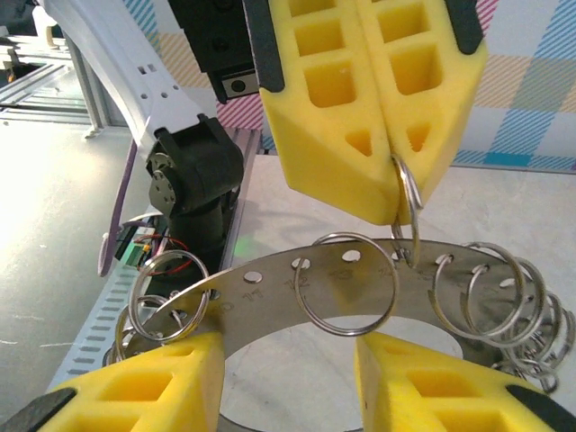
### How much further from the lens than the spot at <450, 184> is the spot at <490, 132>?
Around 9.6 centimetres

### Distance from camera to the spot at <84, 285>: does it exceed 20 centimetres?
Yes

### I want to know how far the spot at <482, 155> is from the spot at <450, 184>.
Around 18.9 centimetres

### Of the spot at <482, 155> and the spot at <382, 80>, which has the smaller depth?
The spot at <382, 80>

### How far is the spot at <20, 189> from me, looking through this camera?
Around 50.0 centimetres

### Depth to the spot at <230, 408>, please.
Around 28.8 centimetres

